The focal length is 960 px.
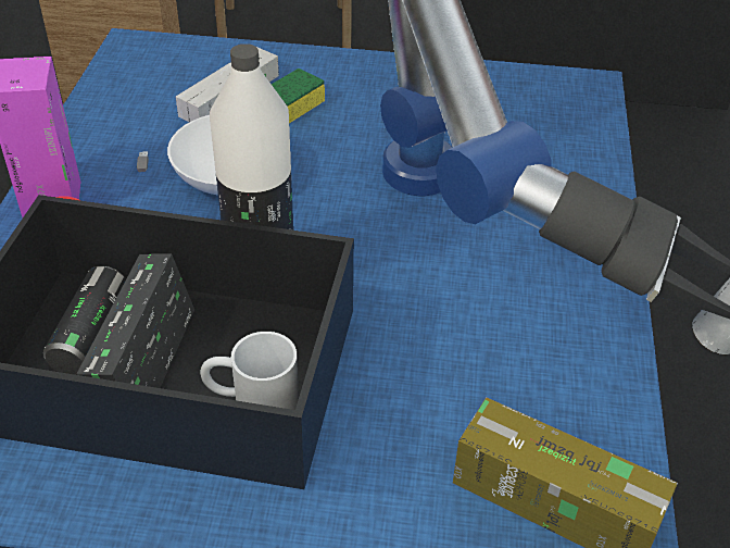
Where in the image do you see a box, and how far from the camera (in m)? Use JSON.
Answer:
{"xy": [559, 481], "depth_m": 0.918}

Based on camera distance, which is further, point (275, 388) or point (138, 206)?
point (138, 206)

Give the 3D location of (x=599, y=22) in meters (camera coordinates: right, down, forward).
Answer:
(0.672, -0.721, 2.757)

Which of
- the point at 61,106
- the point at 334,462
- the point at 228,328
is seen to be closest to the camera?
the point at 334,462

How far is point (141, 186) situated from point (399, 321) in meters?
0.43

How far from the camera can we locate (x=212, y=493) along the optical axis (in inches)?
38.90

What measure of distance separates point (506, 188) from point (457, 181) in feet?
0.17

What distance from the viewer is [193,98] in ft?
4.72

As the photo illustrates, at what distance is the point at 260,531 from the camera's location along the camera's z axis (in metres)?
0.96

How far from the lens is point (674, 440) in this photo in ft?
6.59

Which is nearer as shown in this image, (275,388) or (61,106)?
(275,388)

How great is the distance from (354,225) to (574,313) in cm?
31.4

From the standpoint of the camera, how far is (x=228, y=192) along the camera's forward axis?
3.632ft

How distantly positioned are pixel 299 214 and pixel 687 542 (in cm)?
106.3

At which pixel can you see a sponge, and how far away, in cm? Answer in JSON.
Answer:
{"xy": [300, 92], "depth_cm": 145.3}

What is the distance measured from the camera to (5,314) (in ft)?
3.56

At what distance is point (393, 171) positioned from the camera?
1.33 metres

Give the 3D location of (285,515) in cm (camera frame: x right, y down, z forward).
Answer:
(-8.0, 24.4, 97.0)

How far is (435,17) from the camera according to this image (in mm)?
1064
